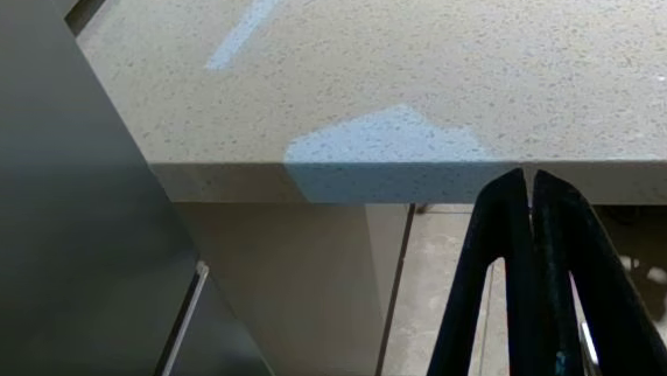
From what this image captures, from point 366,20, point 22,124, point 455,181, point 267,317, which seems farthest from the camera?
point 267,317

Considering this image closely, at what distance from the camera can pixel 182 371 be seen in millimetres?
479

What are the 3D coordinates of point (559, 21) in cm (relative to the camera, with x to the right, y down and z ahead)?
(16.7, -12.3, 54.4)

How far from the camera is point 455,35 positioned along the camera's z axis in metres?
0.560

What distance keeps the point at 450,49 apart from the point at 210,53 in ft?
0.611

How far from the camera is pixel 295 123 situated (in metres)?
0.526

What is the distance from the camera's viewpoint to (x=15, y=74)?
13.88 inches

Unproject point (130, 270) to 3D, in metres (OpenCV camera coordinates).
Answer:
(-0.107, 0.045, 0.430)

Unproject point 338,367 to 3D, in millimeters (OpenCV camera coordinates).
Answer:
(10, 245, 1037)

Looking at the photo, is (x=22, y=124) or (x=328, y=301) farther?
(x=328, y=301)

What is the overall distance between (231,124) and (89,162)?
0.499 ft

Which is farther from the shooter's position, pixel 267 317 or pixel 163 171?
pixel 267 317

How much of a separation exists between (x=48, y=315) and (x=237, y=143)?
7.64 inches

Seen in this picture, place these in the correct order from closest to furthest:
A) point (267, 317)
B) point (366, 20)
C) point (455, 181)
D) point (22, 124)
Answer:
point (22, 124) < point (455, 181) < point (366, 20) < point (267, 317)

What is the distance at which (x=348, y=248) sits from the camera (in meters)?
1.075

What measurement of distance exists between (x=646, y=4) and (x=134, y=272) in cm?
39.6

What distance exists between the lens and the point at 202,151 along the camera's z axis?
525 mm

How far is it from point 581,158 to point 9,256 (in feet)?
1.002

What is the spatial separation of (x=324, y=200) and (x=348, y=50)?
0.125 m

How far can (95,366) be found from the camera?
396 millimetres

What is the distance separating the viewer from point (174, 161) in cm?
52.3

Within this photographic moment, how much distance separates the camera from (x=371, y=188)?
49.7 centimetres
